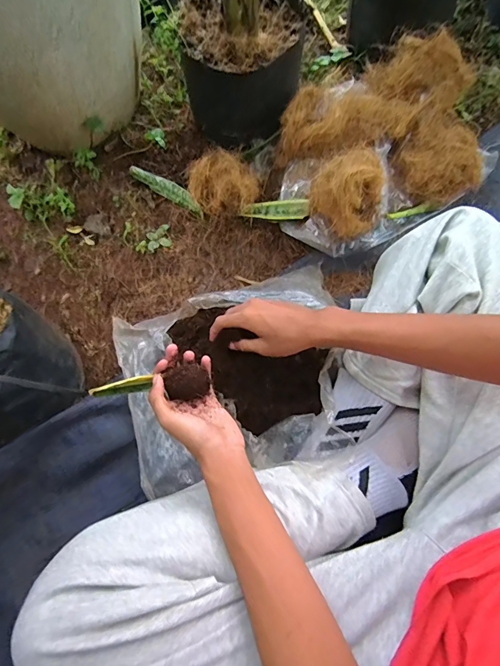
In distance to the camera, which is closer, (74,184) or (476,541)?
(476,541)

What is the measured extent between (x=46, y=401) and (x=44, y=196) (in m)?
0.40

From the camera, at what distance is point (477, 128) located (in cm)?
81.3

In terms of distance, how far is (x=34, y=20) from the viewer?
47.9 cm

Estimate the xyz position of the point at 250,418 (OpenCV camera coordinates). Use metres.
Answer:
(0.001, 0.132, 0.589)

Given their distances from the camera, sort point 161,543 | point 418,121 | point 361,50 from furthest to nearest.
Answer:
point 361,50 > point 418,121 > point 161,543

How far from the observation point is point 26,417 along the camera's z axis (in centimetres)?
49.3

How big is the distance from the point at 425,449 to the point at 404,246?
0.28 metres

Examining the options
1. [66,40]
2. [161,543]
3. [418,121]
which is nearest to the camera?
[161,543]

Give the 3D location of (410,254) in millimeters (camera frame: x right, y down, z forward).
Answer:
(218, -106, 518)

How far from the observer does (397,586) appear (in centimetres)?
40.0

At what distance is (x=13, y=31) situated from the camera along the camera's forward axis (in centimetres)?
48.3

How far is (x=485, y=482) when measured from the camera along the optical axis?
42.7 centimetres

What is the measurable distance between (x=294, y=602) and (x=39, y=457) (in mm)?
386

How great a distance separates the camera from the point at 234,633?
365 mm

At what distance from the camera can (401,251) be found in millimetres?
543

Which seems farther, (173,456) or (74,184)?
(74,184)

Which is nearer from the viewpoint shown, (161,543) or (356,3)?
(161,543)

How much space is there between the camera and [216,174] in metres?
0.65

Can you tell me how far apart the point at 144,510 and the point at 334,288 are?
0.46 m

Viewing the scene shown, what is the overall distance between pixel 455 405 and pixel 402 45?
608 millimetres

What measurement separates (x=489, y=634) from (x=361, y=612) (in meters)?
0.11

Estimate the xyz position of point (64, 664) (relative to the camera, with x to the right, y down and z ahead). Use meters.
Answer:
(-0.160, 0.285, 0.329)
